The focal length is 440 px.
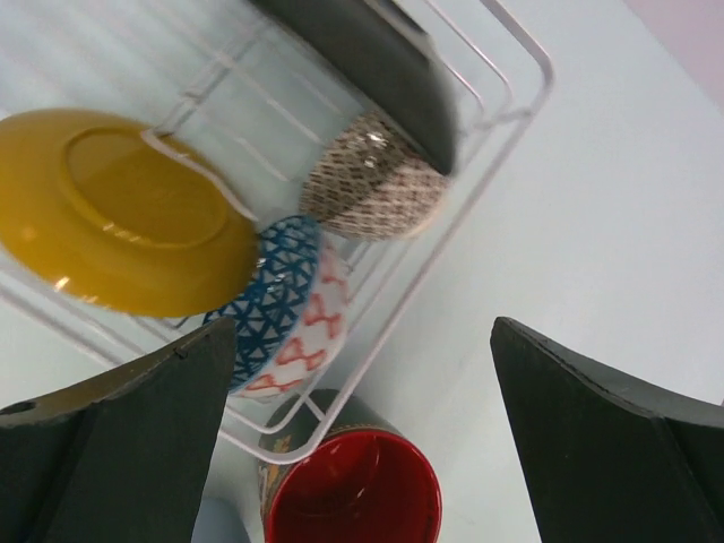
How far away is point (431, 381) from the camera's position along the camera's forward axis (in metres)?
0.385

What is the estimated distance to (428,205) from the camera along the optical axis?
0.264 m

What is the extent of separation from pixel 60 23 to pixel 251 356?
28.6 centimetres

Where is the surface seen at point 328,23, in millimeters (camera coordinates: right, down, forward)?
(-15, -107, 196)

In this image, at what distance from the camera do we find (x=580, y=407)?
9.0cm

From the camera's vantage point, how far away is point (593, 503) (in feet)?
0.281

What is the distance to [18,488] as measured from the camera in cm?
6.1

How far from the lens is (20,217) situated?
19.4cm

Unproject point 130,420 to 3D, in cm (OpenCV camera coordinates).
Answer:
(-4.4, 2.9, 8.6)

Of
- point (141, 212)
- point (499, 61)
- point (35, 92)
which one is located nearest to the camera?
point (141, 212)

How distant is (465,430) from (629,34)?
16.98 inches

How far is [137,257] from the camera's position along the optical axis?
21.8 cm

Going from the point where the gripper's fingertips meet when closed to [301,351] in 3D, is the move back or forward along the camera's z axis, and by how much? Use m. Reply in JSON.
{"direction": "forward", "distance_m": 0.076}

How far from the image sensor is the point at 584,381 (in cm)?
9.0

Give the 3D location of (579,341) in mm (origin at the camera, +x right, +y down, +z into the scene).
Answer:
(208, 68, 431)

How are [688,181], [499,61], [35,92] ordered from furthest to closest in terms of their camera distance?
[688,181], [499,61], [35,92]

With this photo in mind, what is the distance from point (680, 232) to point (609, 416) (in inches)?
19.52

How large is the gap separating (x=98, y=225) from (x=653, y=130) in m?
0.514

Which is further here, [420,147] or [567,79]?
[567,79]

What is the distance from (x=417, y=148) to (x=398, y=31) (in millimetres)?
55

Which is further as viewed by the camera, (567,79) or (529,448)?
(567,79)

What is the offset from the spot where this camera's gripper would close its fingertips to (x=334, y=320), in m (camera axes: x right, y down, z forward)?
(-0.015, 0.010, 0.091)

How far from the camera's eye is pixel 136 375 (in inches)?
3.78

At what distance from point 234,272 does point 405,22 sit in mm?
159

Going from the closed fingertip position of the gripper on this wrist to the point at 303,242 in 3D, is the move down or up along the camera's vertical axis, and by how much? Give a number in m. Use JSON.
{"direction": "up", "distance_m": 0.032}

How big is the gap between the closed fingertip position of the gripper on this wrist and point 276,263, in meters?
0.120

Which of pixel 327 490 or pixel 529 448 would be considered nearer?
pixel 529 448
